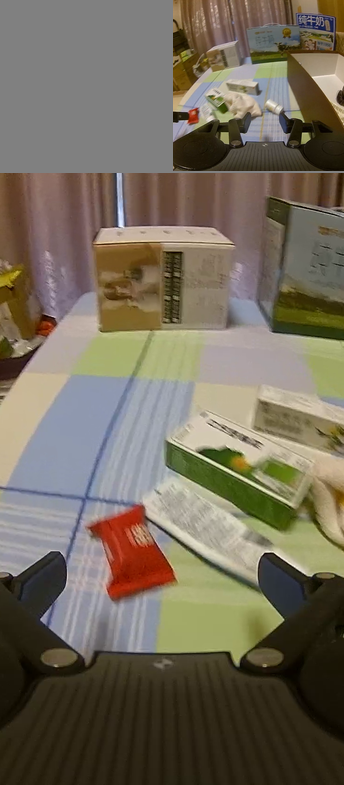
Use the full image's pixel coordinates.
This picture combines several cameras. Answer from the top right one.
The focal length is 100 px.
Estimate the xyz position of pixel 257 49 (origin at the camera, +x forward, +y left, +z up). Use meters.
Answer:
(0.494, 0.008, 0.190)

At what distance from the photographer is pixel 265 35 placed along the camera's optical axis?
44.6 cm

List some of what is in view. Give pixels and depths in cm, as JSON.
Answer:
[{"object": "white bottle", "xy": [273, 106], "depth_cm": 24.9}, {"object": "brown box", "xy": [311, 90], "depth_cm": 16.4}]

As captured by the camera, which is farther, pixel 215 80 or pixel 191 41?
pixel 191 41

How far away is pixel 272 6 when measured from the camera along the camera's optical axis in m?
1.01

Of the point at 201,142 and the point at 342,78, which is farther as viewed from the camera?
the point at 342,78

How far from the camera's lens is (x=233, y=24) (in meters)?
1.20

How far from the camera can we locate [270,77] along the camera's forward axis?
0.41 metres

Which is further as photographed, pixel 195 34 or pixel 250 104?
pixel 195 34

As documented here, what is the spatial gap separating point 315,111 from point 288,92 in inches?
6.66

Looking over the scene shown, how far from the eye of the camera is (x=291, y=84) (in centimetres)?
31.9

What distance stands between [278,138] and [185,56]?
4.838 feet

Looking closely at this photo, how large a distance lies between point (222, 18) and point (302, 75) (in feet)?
4.94

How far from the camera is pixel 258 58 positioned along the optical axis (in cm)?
52.3

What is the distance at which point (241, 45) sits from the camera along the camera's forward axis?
1.39 m

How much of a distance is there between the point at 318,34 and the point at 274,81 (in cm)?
36.5

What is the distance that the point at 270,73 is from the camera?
0.44 meters

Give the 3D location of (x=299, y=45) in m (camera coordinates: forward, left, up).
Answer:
(0.468, -0.218, 0.218)
